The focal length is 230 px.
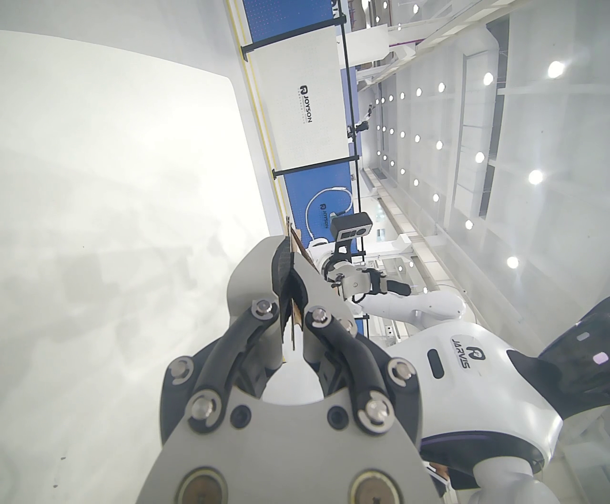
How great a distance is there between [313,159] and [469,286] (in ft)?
15.414

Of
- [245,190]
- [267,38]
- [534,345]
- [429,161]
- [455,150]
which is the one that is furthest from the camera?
[429,161]

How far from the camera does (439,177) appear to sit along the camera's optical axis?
18.791 feet

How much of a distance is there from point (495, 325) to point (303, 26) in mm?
5816

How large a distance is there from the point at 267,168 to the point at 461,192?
15.711 ft

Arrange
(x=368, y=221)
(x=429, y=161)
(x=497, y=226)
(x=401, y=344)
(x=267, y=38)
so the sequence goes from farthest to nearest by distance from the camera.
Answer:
(x=429, y=161) → (x=497, y=226) → (x=267, y=38) → (x=401, y=344) → (x=368, y=221)

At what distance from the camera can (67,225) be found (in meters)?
0.213

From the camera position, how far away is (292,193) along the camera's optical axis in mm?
3397

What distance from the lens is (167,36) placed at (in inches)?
50.61

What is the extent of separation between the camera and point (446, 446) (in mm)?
399

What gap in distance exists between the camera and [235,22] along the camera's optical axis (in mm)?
2407

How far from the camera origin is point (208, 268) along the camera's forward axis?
18.24 inches

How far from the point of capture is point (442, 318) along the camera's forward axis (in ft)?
2.041

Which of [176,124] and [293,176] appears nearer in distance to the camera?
[176,124]

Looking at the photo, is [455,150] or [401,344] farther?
[455,150]

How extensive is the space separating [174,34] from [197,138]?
5.185 feet

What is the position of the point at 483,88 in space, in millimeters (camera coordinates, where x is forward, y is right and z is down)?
(4127, 3777, -3295)

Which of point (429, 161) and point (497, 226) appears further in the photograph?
point (429, 161)

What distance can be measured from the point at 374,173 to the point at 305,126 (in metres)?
5.748

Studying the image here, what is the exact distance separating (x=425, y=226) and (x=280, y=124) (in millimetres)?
5441

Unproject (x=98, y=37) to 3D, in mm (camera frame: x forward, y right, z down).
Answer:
(848, -818, -926)

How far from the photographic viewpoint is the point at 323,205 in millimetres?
3411

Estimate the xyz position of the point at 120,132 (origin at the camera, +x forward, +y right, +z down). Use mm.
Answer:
(283, -222, -161)
